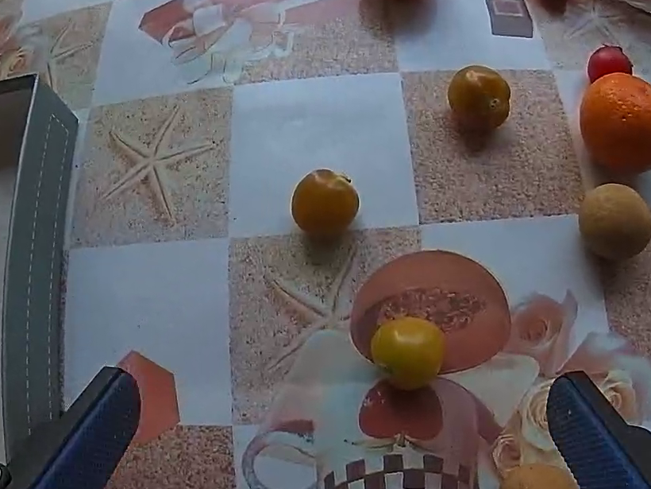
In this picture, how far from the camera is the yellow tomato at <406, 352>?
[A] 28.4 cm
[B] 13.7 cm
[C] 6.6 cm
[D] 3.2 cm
B
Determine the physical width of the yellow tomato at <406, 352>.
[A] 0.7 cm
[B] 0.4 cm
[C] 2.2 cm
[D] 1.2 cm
C
